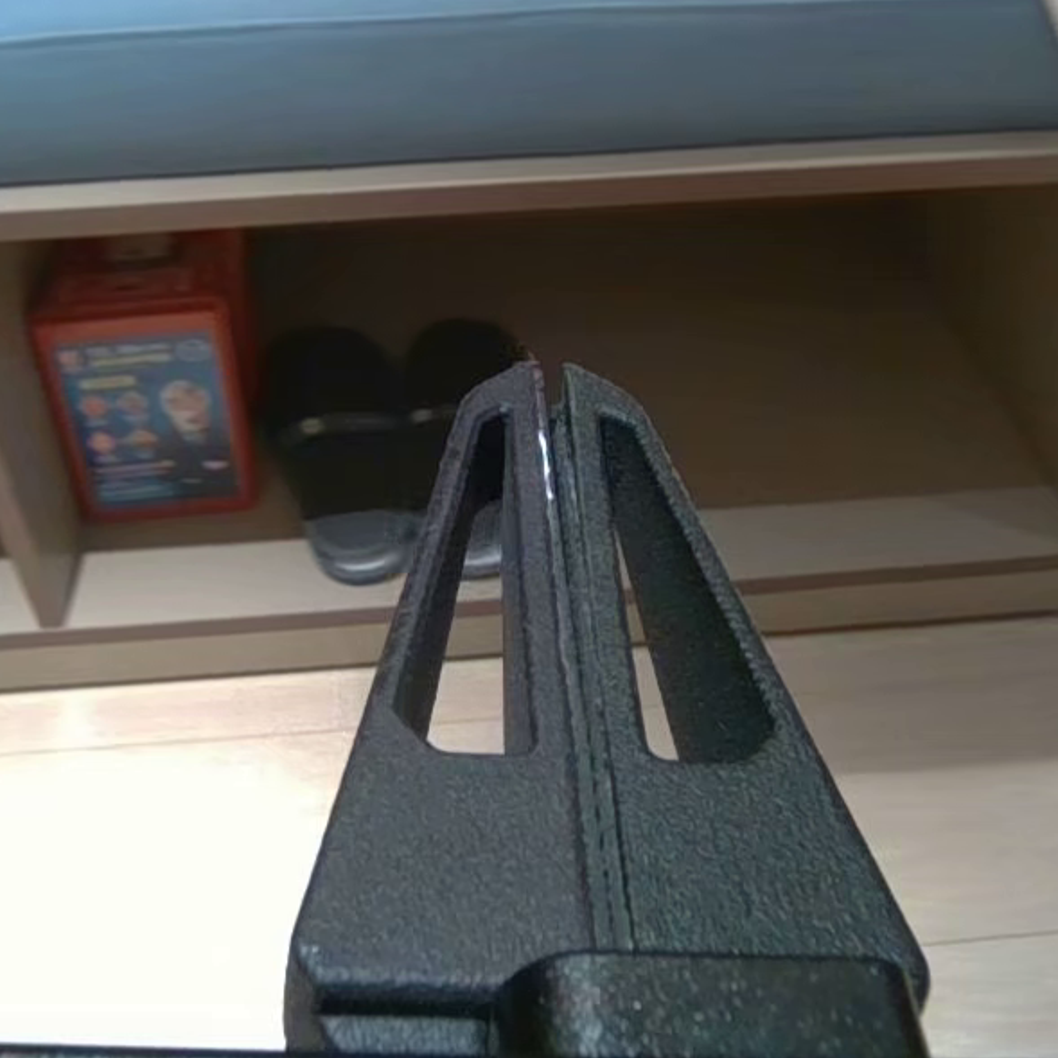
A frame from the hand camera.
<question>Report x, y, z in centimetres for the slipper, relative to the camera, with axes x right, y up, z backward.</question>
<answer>-9.2, 2.6, -95.1</answer>
